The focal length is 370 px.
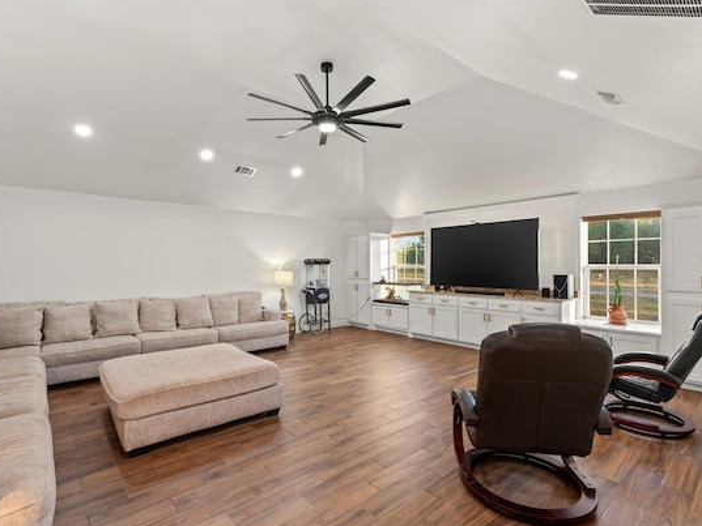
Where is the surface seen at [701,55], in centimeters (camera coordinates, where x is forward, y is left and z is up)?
(207, -187, 111)

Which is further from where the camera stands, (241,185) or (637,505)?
(241,185)

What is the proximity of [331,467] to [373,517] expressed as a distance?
568 millimetres

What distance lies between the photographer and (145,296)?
5686 millimetres

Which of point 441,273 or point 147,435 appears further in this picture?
point 441,273

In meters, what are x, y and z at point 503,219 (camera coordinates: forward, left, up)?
(6.31, -2.55, 0.72)

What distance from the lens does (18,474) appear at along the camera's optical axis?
5.38 feet

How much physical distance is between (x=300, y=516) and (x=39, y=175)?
5.16 metres

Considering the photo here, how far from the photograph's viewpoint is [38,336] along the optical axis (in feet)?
14.2

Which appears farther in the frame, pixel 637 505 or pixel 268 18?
pixel 268 18

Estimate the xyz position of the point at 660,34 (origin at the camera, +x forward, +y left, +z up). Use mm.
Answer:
(1920, -1545, 1144)

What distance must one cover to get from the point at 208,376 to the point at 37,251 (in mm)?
3661

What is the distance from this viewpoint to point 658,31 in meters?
1.90

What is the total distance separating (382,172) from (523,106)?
8.47 feet

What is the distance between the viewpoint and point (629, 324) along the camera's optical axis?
4.94 m

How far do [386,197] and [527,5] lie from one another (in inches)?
201

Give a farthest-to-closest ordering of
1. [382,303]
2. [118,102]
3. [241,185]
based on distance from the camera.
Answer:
[382,303] → [241,185] → [118,102]

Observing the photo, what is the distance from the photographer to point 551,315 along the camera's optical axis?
17.5ft

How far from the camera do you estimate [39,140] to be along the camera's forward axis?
4094 mm

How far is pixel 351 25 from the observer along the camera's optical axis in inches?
118

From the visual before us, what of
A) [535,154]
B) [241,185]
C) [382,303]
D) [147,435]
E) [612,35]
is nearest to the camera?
[612,35]

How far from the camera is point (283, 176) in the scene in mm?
6048

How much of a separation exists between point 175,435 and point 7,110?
3668mm
